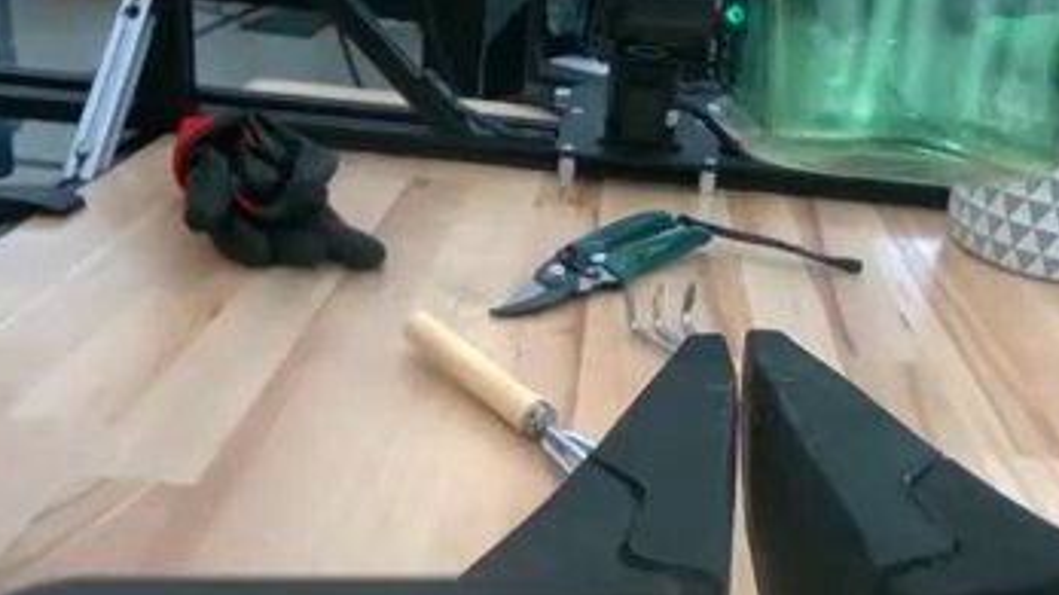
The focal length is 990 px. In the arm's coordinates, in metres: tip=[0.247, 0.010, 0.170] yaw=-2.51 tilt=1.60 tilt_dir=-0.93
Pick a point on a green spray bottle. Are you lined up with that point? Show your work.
Green spray bottle: pixel (901, 71)
Going straight down, the gripper lands: below the image
Gap right in the image ≈ 0.051 m
Gap up in the image ≈ 0.141 m
Image right, in the arm's axes = (cos(yaw), sin(yaw)) = (cos(-2.51), sin(-2.51)) = (-0.807, -0.590)
Image up, in the arm's axes = (-sin(yaw), cos(yaw)) = (0.590, -0.807)
Move = gap right · image right + gap up · image up = 0.051 · (-0.807, -0.590) + 0.141 · (0.590, -0.807) = (0.042, -0.144) m
New position = tip + move = (0.247, 0.010) + (0.042, -0.144) = (0.289, -0.134) m
Length of the move = √(0.042² + (-0.144)²) = 0.150 m
Lined up (within 0.02 m)? 0.150 ≥ 0.02, so no
